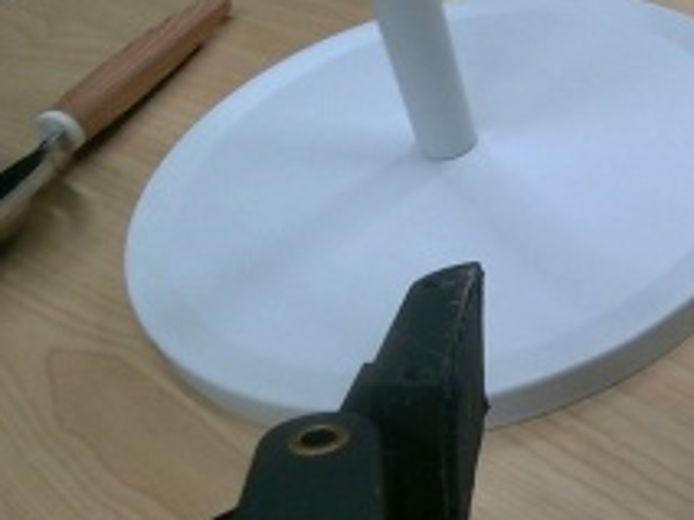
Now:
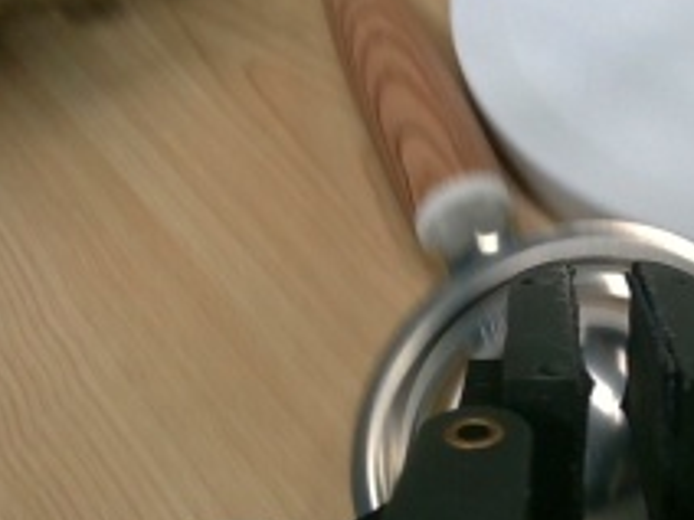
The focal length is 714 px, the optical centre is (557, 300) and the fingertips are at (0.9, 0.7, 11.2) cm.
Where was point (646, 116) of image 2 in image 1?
[261, 305]
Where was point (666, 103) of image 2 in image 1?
[278, 293]
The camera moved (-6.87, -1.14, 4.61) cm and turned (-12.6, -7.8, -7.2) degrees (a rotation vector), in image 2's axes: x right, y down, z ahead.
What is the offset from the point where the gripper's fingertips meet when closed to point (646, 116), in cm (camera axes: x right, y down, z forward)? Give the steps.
Match in image 1: (261, 305)
Lens distortion: small
Corrected for the turn = (261, 305) rotated by (12.6, 7.8, 7.2) degrees = (375, 118)
Disparity in x = 375 - 646 = -271 px
Pixels from centre = 375 - 557 = -182 px
Depth = (focal length × move right - pixels from centre × move ahead) / disparity = (714 × (-6.87) - (-182) × 4.61) / (-271) = (-4905.18 - (-839.02)) / (-271) = -4066.16 / (-271) = 15.0 cm
Right of the camera = (x - centre x) × depth / focal length = (646 - 557) × 15.0 / 714 = 1.9 cm
Down from the camera = (y - centre y) × depth / focal length = (116 - 300) × 15.0 / 714 = -3.9 cm
Offset = (right, down, depth) - fingertips = (1.9, -3.9, 15.0) - (0.9, 0.7, 11.2) = (1.0, -4.6, 3.8) cm
Is that point where the fingertips would close? no
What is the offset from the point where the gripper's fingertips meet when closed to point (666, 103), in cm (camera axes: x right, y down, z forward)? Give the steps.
Match in image 1: (278, 293)
Lens distortion: small
Corrected for the turn = (278, 293) rotated by (12.6, 7.8, 7.2) degrees = (391, 108)
Disparity in x = 391 - 666 = -275 px
Pixels from centre = 391 - 557 = -166 px
Depth = (focal length × move right - pixels from centre × move ahead) / disparity = (714 × (-6.87) - (-166) × 4.61) / (-275) = (-4905.18 - (-765.26)) / (-275) = -4139.92 / (-275) = 15.1 cm
Right of the camera = (x - centre x) × depth / focal length = (666 - 557) × 15.1 / 714 = 2.3 cm
Down from the camera = (y - centre y) × depth / focal length = (103 - 300) × 15.1 / 714 = -4.2 cm
Offset = (right, down, depth) - fingertips = (2.3, -4.2, 15.1) - (0.9, 0.7, 11.2) = (1.4, -4.9, 3.9) cm
Is that point where the fingertips would close? no
